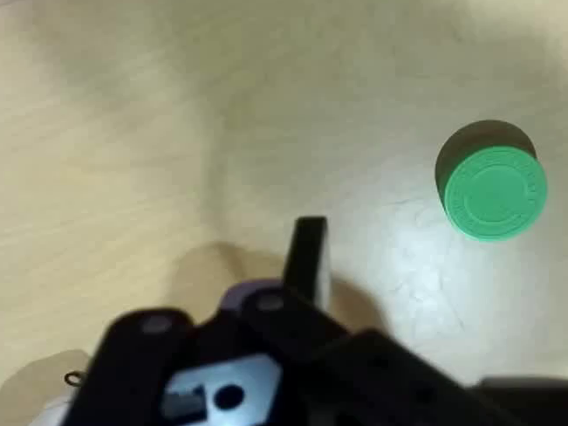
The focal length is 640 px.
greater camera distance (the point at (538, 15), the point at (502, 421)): the point at (538, 15)
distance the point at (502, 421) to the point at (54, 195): 40 cm
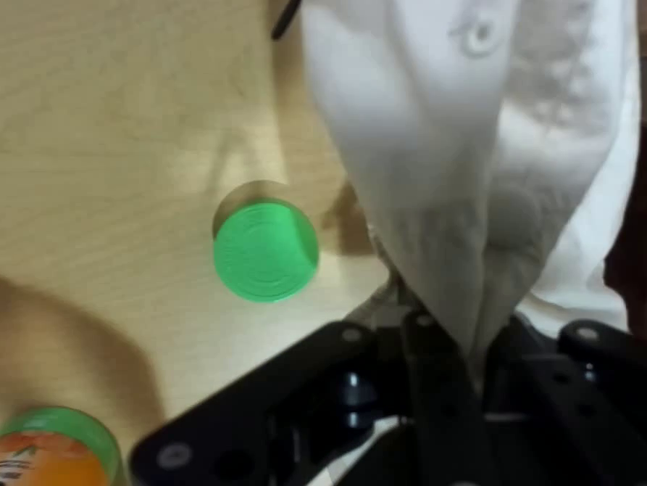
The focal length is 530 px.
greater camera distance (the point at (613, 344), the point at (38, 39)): the point at (38, 39)
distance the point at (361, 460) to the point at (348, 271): 29 cm
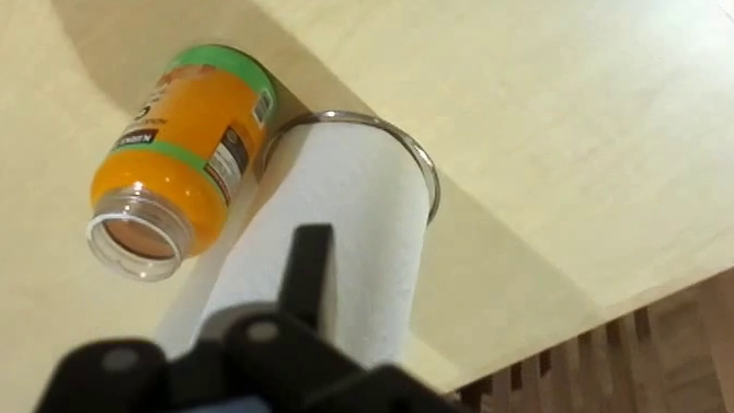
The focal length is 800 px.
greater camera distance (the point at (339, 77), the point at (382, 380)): the point at (339, 77)
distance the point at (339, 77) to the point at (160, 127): 15 cm
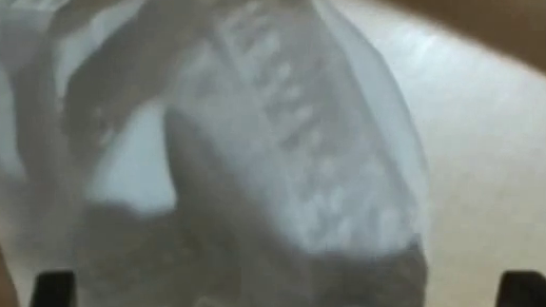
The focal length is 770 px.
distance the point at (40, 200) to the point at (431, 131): 14 cm
